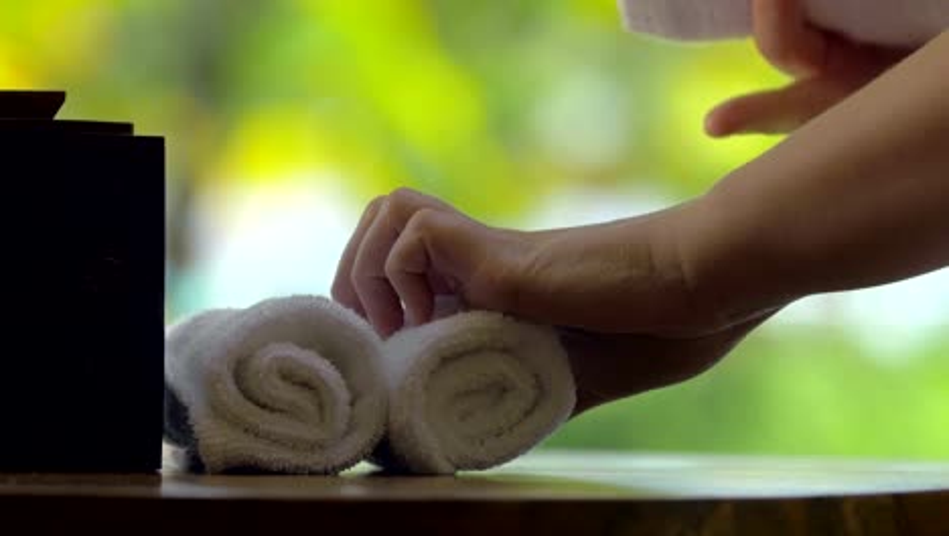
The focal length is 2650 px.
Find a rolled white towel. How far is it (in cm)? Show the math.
Pixel: (274, 386)
Endpoints: (167, 386), (384, 388)
Size in the image = √((384 − 167)² + (388 − 386)²) = 217 px
True size ≈ 8.5 cm
Depth = focal length × true size ÷ size in the image = 2650 × 8.5 ÷ 217 = 103.8 cm
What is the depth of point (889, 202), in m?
0.986
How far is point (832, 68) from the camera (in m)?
1.299
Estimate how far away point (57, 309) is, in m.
1.017
